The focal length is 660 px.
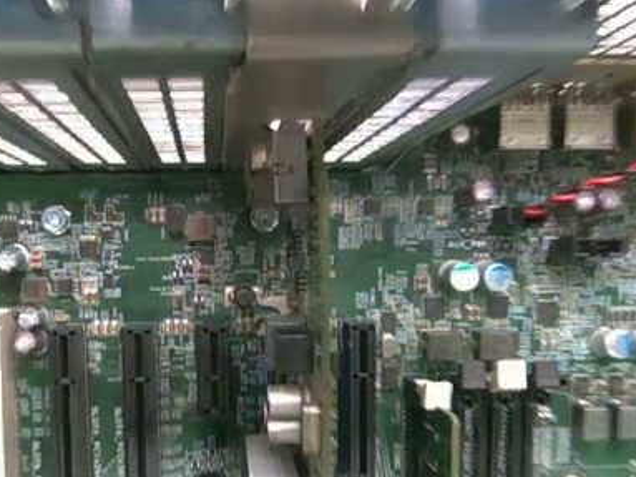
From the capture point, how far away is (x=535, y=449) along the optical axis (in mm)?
198

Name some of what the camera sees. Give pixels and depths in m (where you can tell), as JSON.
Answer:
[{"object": "gpu", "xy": [318, 308]}, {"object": "bracket", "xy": [283, 57], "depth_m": 0.085}, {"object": "motherboard", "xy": [125, 241], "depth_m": 0.180}]

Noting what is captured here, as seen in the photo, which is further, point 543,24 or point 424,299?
point 424,299

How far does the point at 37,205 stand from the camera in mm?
177

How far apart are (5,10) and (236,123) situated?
55mm

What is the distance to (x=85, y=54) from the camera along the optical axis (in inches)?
3.11

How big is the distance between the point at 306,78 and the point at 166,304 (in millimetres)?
104

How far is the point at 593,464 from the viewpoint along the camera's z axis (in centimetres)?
20.0

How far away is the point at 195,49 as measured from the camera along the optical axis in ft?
0.26

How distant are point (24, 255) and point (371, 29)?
131 millimetres

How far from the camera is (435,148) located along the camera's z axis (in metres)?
0.20

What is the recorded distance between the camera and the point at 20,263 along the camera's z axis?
0.17m

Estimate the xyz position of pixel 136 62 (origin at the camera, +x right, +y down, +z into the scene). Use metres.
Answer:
(-0.023, -0.022, 0.083)

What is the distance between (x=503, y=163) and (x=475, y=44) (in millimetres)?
118

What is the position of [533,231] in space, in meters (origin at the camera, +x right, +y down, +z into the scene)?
(0.062, -0.001, 0.200)

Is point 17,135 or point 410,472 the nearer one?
point 17,135

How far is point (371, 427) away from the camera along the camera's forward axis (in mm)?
184

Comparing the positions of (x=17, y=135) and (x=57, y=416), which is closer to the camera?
(x=17, y=135)
